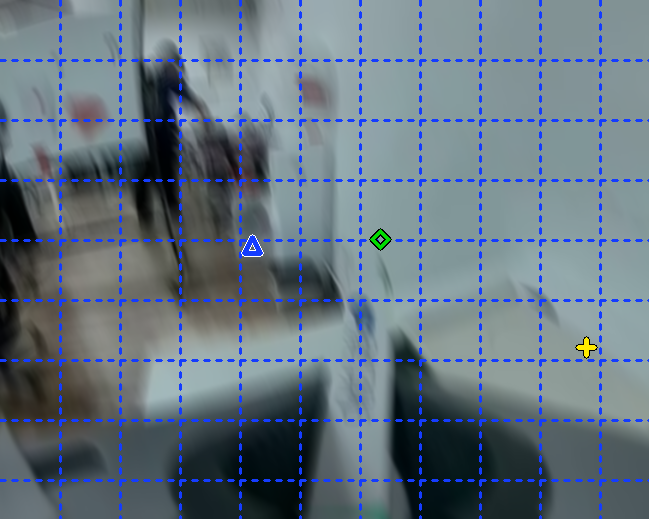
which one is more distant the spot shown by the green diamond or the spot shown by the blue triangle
the spot shown by the blue triangle

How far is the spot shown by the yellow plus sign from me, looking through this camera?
about 0.16 m

